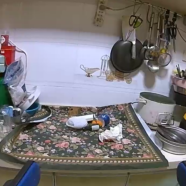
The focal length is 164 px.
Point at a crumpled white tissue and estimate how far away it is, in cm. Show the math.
Position in the image: (111, 134)
Endpoints: (101, 132), (122, 132)
Span in the image = 122 - 101 = 21 px
Physical span ≈ 10.4 cm
Depth = focal length * physical span / span in the image = 164 * 10.4 / 21 = 81.2 cm
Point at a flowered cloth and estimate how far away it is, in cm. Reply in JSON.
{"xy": [65, 147], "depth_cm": 70.2}
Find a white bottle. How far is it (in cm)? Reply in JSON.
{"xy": [78, 121], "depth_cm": 84.6}
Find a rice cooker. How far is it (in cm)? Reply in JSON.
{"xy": [155, 109], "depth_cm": 93.8}
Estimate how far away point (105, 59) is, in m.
1.018
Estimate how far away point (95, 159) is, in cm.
65.0
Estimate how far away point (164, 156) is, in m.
0.738
